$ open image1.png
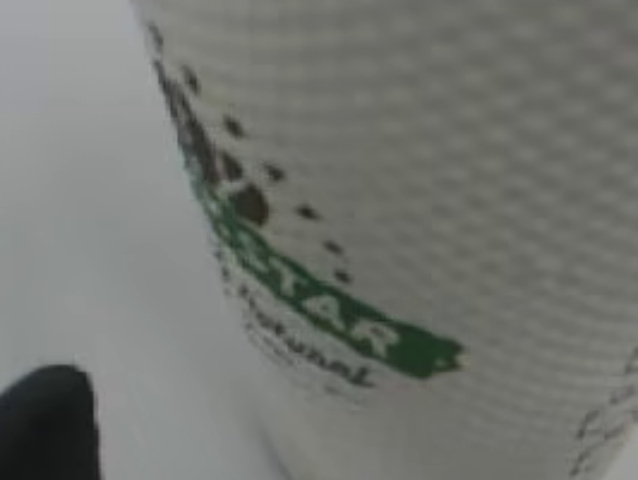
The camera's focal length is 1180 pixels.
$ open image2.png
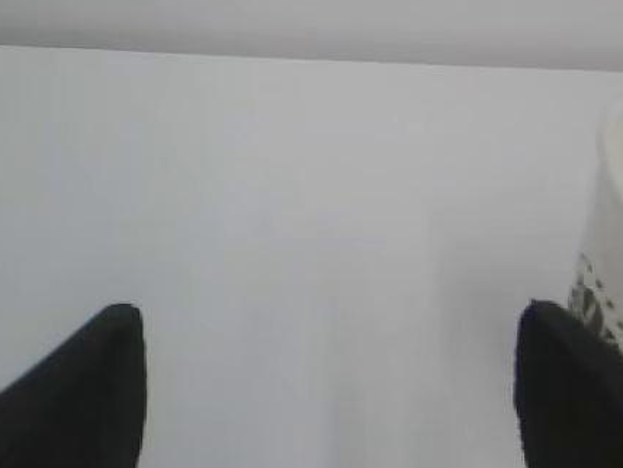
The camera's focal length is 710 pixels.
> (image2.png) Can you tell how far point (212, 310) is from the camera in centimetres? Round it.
29 cm
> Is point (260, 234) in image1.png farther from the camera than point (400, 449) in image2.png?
Nope
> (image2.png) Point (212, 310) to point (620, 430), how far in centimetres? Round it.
22 cm
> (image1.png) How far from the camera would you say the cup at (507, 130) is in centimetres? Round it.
9 cm
